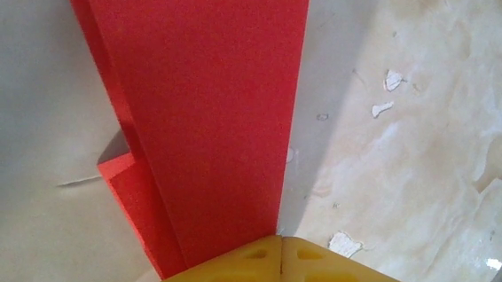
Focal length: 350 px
How far should you strafe to line up with the paper at (205, 72)?
0.6 inches to the left

To have my jaws aim straight at the paper at (205, 72), which way in my camera view: up or down?
Up

